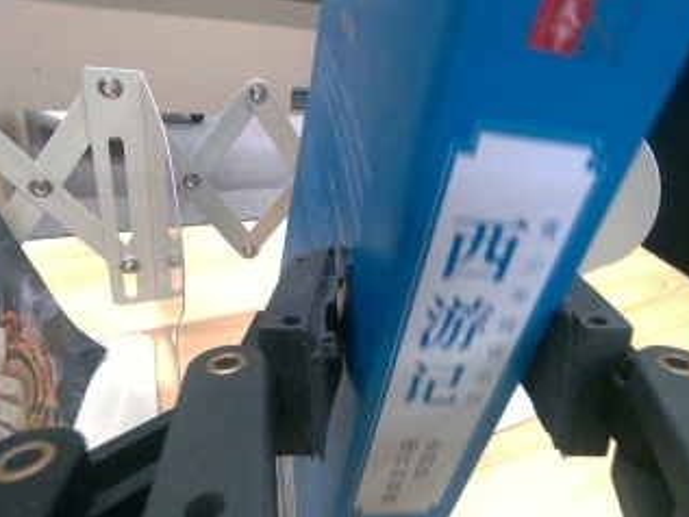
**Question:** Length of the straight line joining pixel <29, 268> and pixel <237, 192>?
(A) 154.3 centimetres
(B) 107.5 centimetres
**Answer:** A

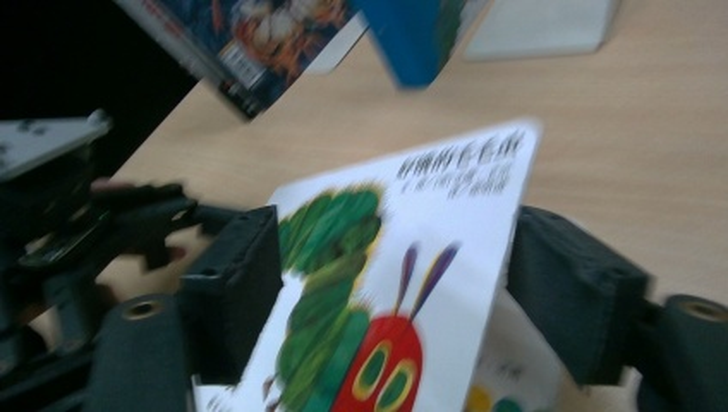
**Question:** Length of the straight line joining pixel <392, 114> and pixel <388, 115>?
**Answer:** 0.3 centimetres.

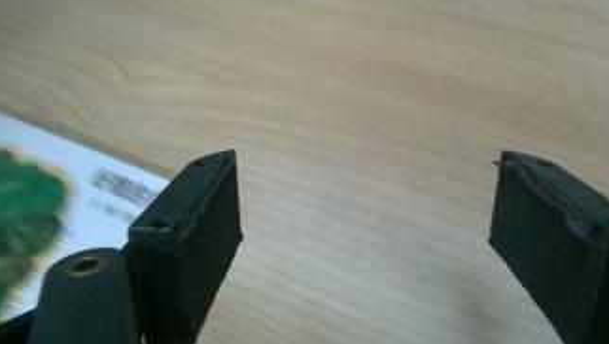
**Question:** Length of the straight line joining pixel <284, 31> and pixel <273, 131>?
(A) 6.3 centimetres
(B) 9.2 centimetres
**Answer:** A

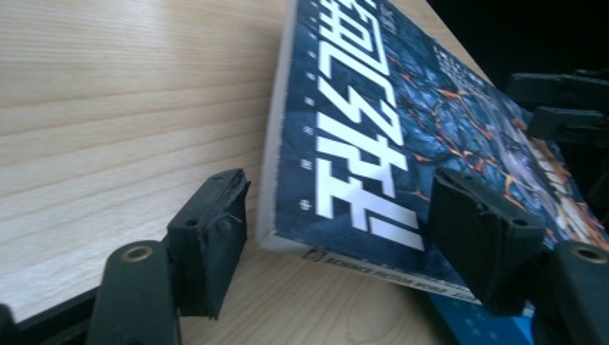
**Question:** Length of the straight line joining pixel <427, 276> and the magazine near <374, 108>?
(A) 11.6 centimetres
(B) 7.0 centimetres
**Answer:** B

